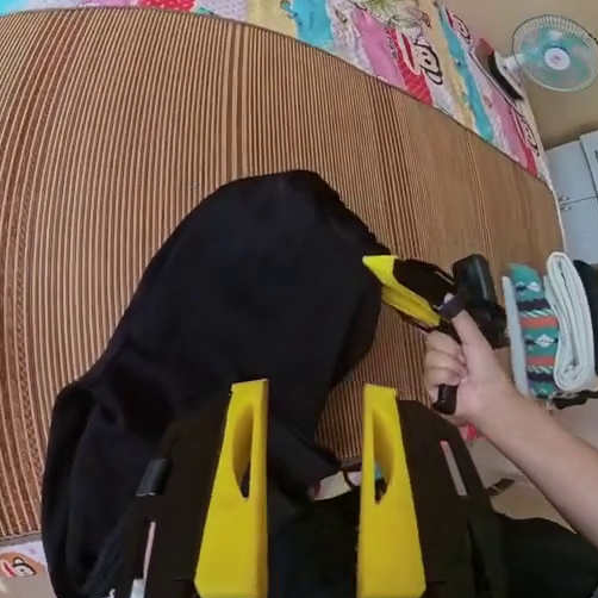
### distance the spot at pixel <74, 244> and the spot at pixel <129, 290>
Answer in inches. No need to be exact.
4in.

### distance the spot at pixel <263, 141> and the spot at pixel <581, 247>
Answer in inches. No need to be exact.
86in.

### distance the spot at pixel <525, 373> and the spot at pixel <431, 253>
Answer in inches. No need to be exact.
17in.

### Need to know how much deeper the spot at pixel <581, 340> is than the spot at pixel <74, 244>. Answer in inches. No need to be exact.
9in.

### From this vantage point, how far off is the spot at pixel <431, 253>? Answer in inches. No need to be exact.
28in.

### How far does the spot at pixel <581, 247> lie from the point of view of this shot? Answer in inches. No need to be exact.
68in.

### When you look at this photo, can you tell me which of the two, the spot at pixel <263, 141> or the spot at pixel <129, 290>, is positioned farther away from the camera that took it?
The spot at pixel <263, 141>.

